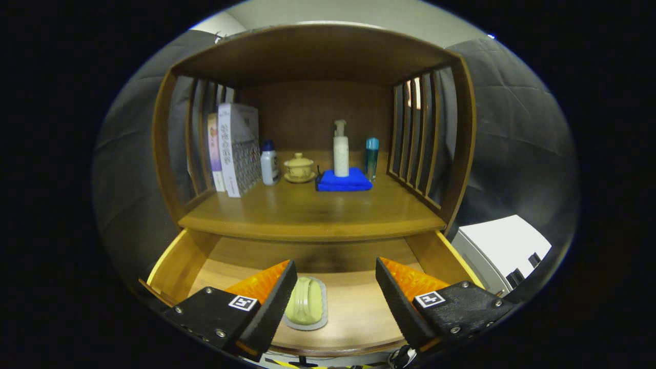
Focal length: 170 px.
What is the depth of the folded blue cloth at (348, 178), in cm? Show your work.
Real size ≈ 11.8 cm
Edges: (320, 180), (367, 178)
Size in pixels = √((367 − 320)² + (180 − 178)²) = 47 px
Distance from the camera = focal length × real size / size in pixels = 170 × 11.8 / 47 = 42.7 cm
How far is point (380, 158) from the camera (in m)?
0.537
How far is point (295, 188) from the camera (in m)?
0.411
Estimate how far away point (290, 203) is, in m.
0.336
